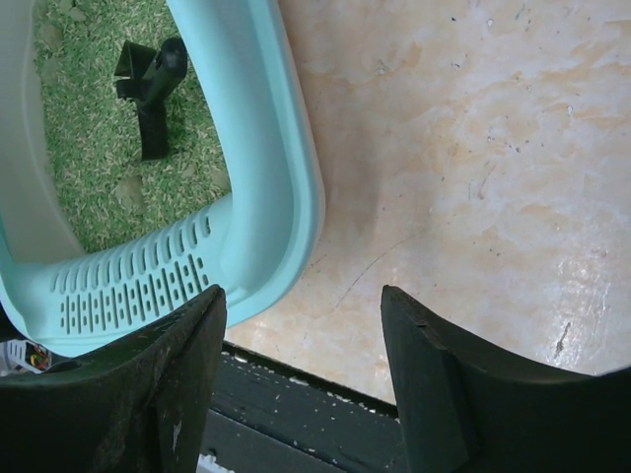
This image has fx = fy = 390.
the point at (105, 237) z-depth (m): 0.40
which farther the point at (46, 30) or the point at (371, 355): point at (46, 30)
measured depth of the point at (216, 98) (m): 0.22
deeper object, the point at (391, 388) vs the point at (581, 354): point at (391, 388)
